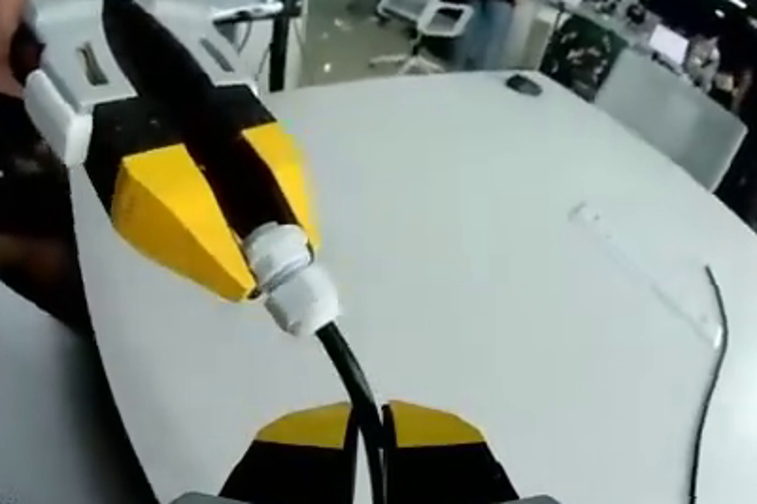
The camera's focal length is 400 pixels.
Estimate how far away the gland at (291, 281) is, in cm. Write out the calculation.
Real size ≈ 3.2 cm
Edge pixels: (260, 227), (318, 328)
Apparent size = sqrt((318 - 260)^2 + (328 - 227)^2) = 116 px
Depth = focal length * real size / apparent size = 400 * 3.2 / 116 = 11.0 cm
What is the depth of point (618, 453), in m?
0.25
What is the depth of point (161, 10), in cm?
13.8
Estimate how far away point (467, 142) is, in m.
0.62
